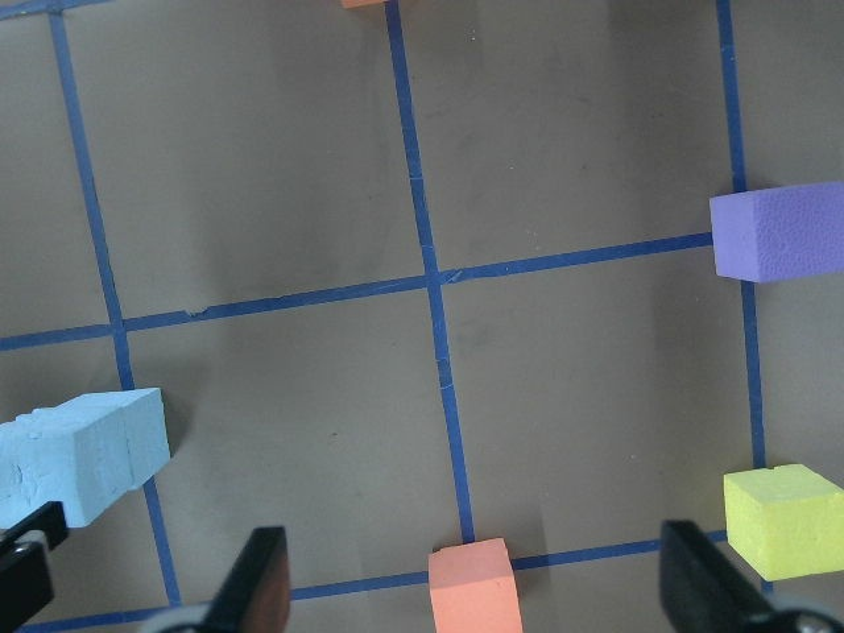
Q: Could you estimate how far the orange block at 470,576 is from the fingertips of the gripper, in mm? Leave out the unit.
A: 313
